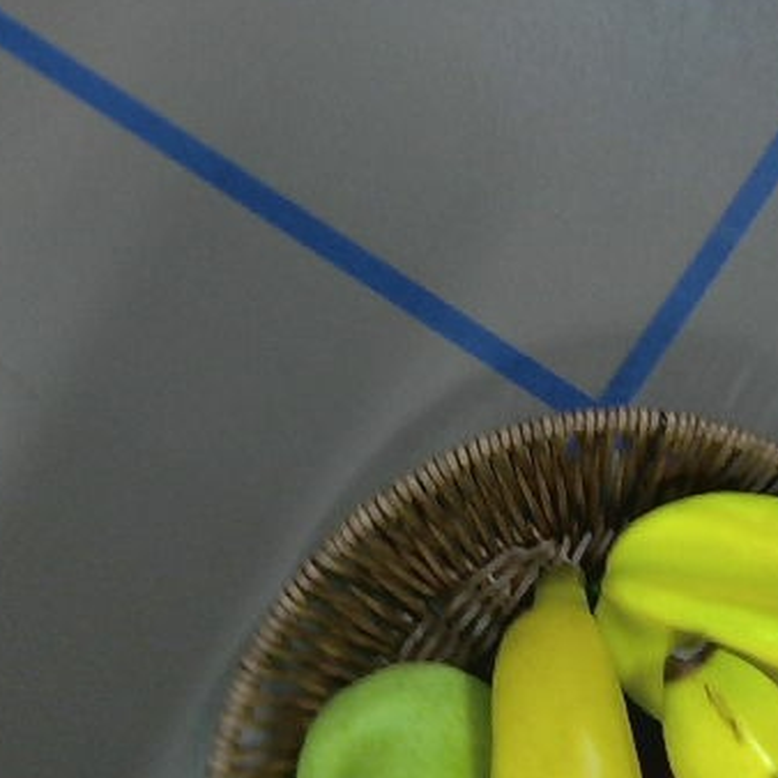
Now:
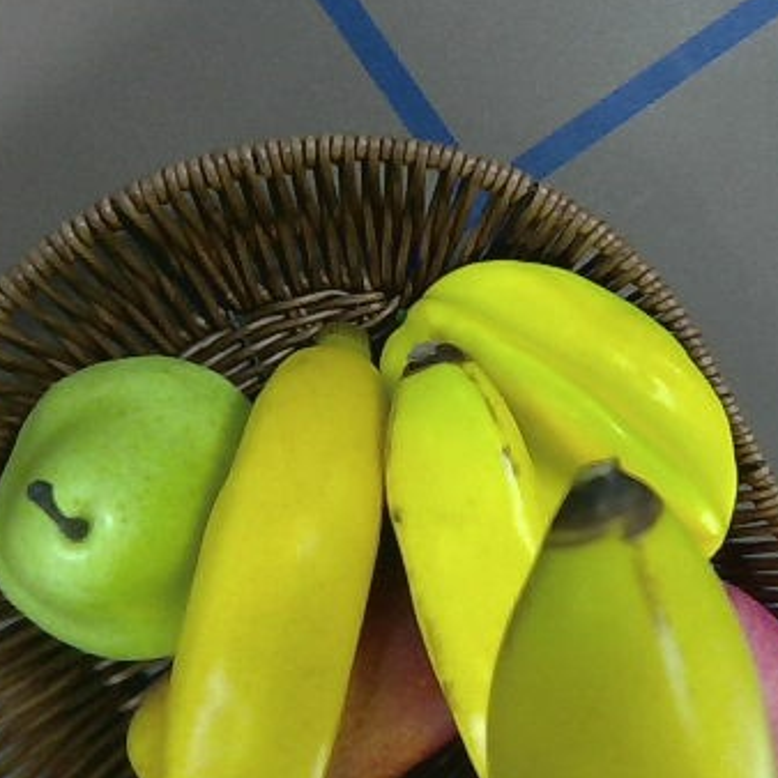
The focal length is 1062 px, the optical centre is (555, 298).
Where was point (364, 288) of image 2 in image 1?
[536, 539]
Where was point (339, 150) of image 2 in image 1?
[488, 451]
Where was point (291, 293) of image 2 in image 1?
[474, 566]
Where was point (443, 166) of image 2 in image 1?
[579, 430]
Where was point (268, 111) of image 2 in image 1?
[400, 413]
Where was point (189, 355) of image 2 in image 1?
[408, 652]
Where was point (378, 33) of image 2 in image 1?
[470, 311]
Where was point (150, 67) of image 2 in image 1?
[291, 413]
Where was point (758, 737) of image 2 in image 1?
out of view
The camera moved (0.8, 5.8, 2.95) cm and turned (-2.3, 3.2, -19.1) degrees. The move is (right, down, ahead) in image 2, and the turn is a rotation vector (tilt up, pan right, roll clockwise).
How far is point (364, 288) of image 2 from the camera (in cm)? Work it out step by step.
In image 1: (536, 539)
Lens distortion: small
Corrected for the turn = (536, 539) rotated by (2.3, -3.2, 19.1) degrees = (407, 467)
Shift in y = 467 - 288 = 179 px
Pixels from centre = 467 - 298 = 169 px
Depth = (focal length × move down - pixels from centre × move ahead) / shift = (1062 × 5.8 - 169 × 2.95) / 179 = (6159.6 - 498.55) / 179 = 5661.05 / 179 = 31.6 cm
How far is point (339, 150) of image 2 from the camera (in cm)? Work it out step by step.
In image 1: (488, 451)
Lens distortion: small
Corrected for the turn = (488, 451) rotated by (2.3, -3.2, 19.1) degrees = (390, 369)
Shift in y = 369 - 150 = 219 px
Pixels from centre = 369 - 298 = 71 px
Depth = (focal length × move down - pixels from centre × move ahead) / shift = (1062 × 5.8 - 71 × 2.95) / 219 = (6159.6 - 209.45) / 219 = 5950.15 / 219 = 27.2 cm
